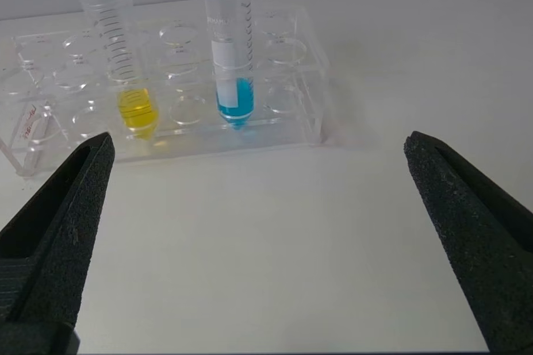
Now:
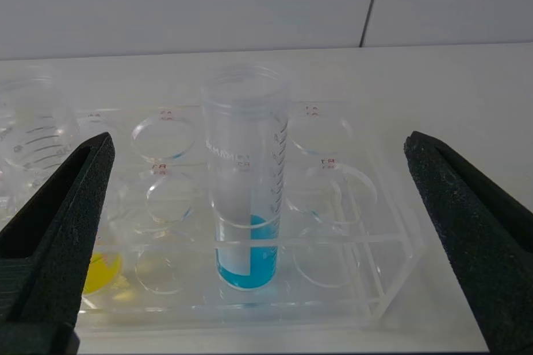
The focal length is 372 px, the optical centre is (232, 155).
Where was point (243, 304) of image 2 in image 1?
[236, 133]
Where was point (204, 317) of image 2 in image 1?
[213, 147]
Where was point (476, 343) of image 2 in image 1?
[380, 144]
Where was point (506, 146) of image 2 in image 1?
[416, 40]
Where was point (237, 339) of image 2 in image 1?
[235, 155]
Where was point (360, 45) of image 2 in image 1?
out of view
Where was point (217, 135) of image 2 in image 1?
[213, 9]
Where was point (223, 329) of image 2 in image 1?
[226, 151]
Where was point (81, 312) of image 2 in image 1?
[136, 150]
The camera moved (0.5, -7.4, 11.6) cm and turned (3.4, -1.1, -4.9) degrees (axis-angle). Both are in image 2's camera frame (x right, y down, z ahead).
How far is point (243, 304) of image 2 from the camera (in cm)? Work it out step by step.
In image 1: (236, 133)
Lens distortion: small
Without the rotation = (236, 133) rotated by (-3.4, 1.1, 4.9) degrees = (244, 156)
Shift in y = 156 - 304 = -148 px
Pixels from centre = 156 - 155 = 1 px
Depth = (focal length × move down - pixels from centre × move ahead) / shift = (372 × (-7.4) - 1 × 11.6) / (-148) = (-2752.8 - 11.6) / (-148) = -2764.4 / (-148) = 18.7 cm
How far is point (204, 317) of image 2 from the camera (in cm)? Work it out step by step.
In image 1: (213, 147)
Lens distortion: small
Without the rotation = (213, 147) rotated by (-3.4, 1.1, 4.9) degrees = (220, 168)
Shift in y = 168 - 317 = -149 px
Pixels from centre = 168 - 155 = 13 px
Depth = (focal length × move down - pixels from centre × move ahead) / shift = (372 × (-7.4) - 13 × 11.6) / (-149) = (-2752.8 - 150.8) / (-149) = -2903.6 / (-149) = 19.5 cm
